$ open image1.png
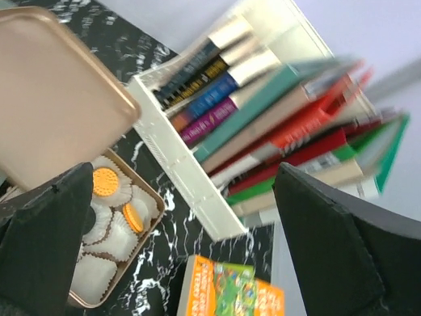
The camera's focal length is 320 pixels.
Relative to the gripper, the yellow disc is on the left.
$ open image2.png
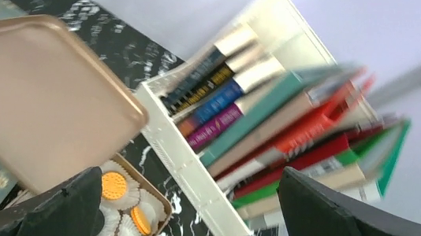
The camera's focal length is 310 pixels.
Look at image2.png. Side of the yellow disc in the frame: left.
